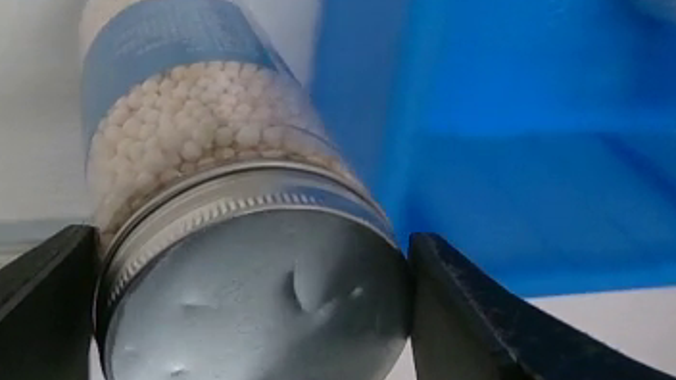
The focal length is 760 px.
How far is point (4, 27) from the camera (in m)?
0.295
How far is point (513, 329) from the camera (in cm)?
9.3
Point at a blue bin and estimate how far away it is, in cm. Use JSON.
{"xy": [527, 118], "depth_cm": 37.6}
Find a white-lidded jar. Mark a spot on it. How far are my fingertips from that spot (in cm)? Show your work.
Where the fingertips would meet: at (252, 247), depth ≈ 14.9 cm
White-lidded jar: at (252, 298), depth ≈ 12.7 cm
Ahead = object depth - fingertip depth = 12.7 - 14.9 = -2.2 cm
Right of the fingertips ≈ 0.1 cm
Down from the fingertips ≈ 0.6 cm
Straight-line distance = sqrt(ahead^2 + right^2 + down^2) = sqrt((-2.2)^2 + 0.1^2 + 0.6^2) = 2.3 cm
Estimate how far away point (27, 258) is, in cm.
12.4
